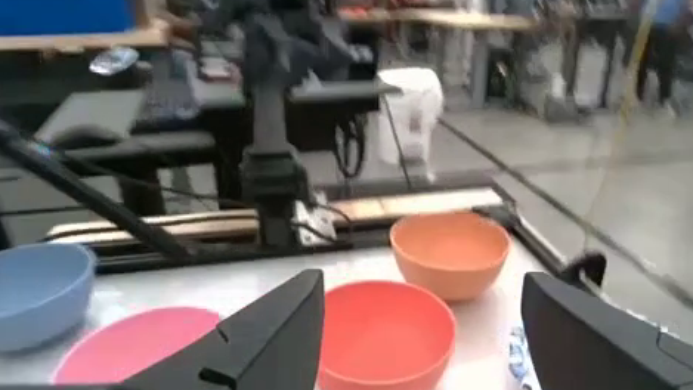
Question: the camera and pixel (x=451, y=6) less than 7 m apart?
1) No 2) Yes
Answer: 2

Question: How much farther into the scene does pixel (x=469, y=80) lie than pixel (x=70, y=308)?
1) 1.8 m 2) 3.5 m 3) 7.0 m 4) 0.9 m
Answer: 2

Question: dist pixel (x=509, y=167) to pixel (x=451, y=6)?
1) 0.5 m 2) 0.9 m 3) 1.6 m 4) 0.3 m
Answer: 3

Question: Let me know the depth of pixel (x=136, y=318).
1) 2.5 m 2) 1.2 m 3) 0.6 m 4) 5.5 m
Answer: 3

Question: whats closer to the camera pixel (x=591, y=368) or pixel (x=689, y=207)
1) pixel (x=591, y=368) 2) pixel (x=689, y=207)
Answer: 1

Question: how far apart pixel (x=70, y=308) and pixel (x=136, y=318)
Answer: 0.1 m.

